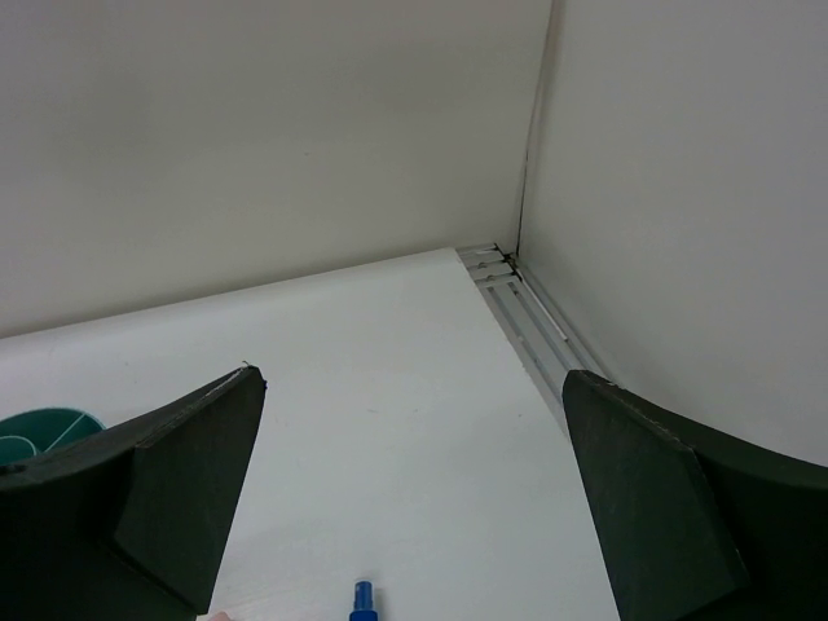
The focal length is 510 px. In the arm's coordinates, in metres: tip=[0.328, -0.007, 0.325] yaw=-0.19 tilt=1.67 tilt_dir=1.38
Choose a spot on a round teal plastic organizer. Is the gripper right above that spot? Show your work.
Round teal plastic organizer: pixel (56, 427)
Where the gripper would land: below the image
Gap right in the image ≈ -0.315 m
Gap up in the image ≈ 0.147 m
Image right, in the arm's axes = (cos(yaw), sin(yaw)) = (cos(-0.19), sin(-0.19)) = (0.982, -0.189)
Image up, in the arm's axes = (-sin(yaw), cos(yaw)) = (0.189, 0.982)
Move = gap right * image right + gap up * image up = -0.315 * (0.982, -0.189) + 0.147 * (0.189, 0.982) = (-0.282, 0.204) m
New position = tip + move = (0.328, -0.007) + (-0.282, 0.204) = (0.046, 0.197) m
Length of the move = sqrt((-0.282)^2 + 0.204^2) = 0.348 m
Lined up (within 0.02 m)? 0.348 >= 0.02, so no
